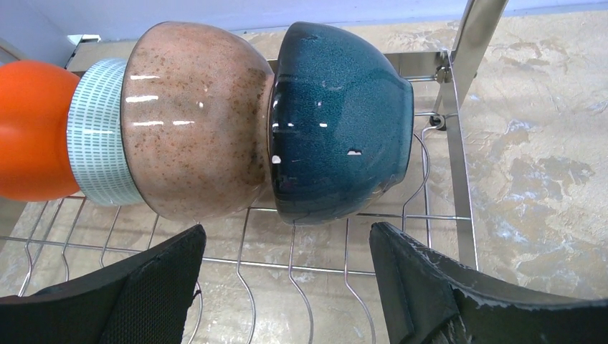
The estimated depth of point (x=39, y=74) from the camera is 8.9 in.
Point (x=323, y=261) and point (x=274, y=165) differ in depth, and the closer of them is point (x=274, y=165).
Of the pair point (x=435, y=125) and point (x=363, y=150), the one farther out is point (x=435, y=125).
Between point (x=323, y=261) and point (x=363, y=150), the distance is 5.4 in.
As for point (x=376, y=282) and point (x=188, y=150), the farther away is point (x=376, y=282).
